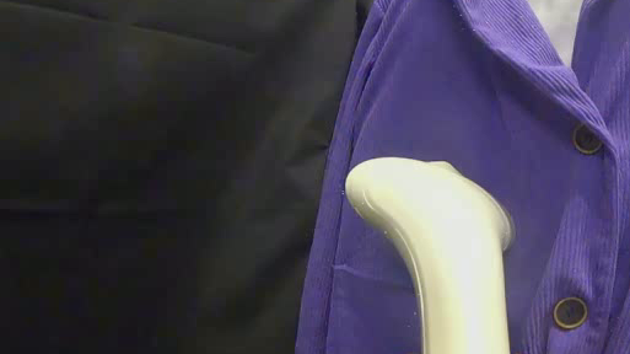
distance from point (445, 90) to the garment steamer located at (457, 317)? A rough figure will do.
roughly 0.21 m
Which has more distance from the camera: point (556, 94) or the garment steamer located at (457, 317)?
point (556, 94)
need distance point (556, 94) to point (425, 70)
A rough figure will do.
roughly 0.11 m
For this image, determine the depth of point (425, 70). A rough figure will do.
roughly 0.29 m
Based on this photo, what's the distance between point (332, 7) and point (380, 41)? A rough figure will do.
roughly 0.77 m
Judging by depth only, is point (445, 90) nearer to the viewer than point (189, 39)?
yes
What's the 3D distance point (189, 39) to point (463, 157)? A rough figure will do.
roughly 0.67 m
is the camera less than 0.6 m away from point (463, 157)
yes
